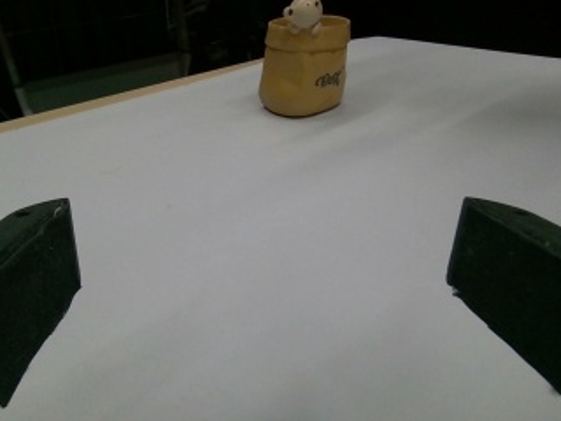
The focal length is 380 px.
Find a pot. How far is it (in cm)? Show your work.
Pixel: (304, 65)
Edges: (265, 54), (345, 63)
Span in the image = √((345 − 265)² + (63 − 54)²) = 81 px
Real span ≈ 7.5 cm
Distance from the camera = focal length × real span / span in the image = 380 × 7.5 / 81 = 35.2 cm
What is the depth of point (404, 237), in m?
0.211
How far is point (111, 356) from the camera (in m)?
0.154
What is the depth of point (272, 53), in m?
0.345
